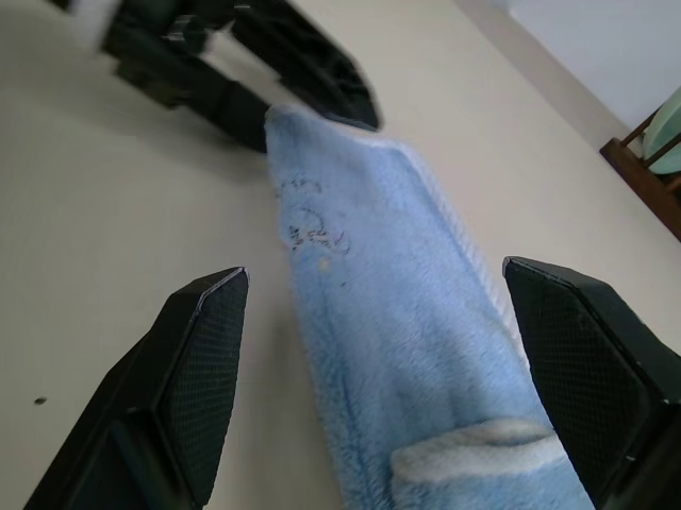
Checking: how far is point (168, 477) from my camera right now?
approximately 6.2 centimeters

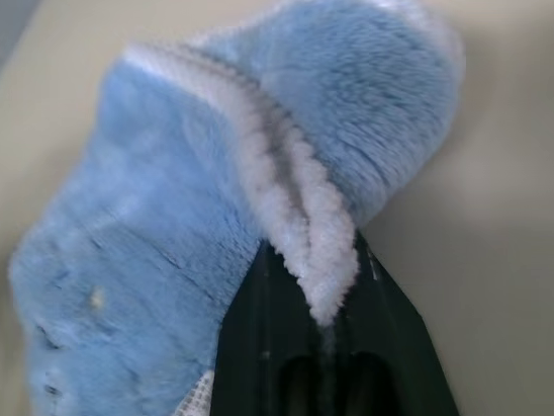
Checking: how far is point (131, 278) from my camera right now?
approximately 10.3 centimeters

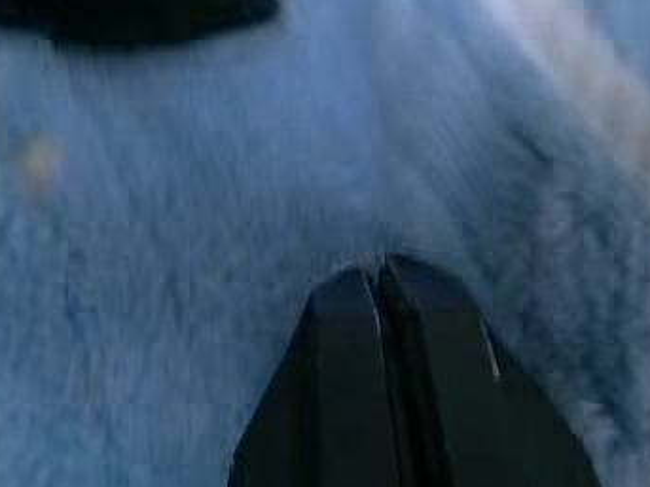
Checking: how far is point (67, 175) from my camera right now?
approximately 10.0 centimeters

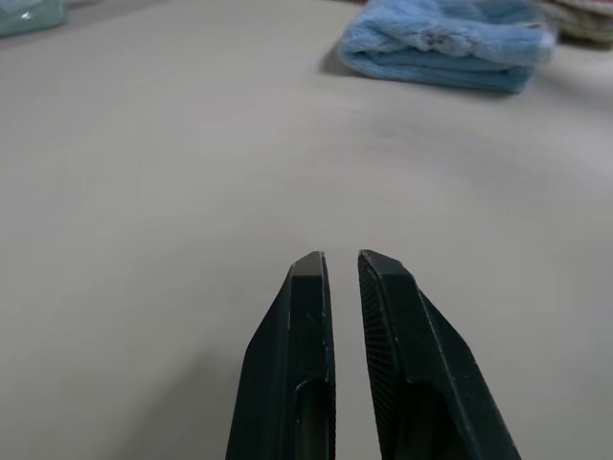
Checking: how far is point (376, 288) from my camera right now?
approximately 7.6 centimeters

